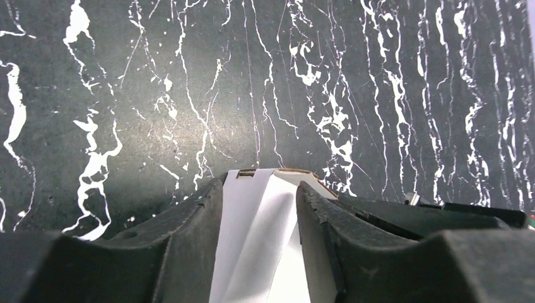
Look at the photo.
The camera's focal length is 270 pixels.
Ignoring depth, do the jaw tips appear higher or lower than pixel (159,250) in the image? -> In the image, the jaw tips appear higher than pixel (159,250).
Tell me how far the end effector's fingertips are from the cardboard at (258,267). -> About 4.4 cm from the cardboard.
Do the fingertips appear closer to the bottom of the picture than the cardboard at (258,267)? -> No.
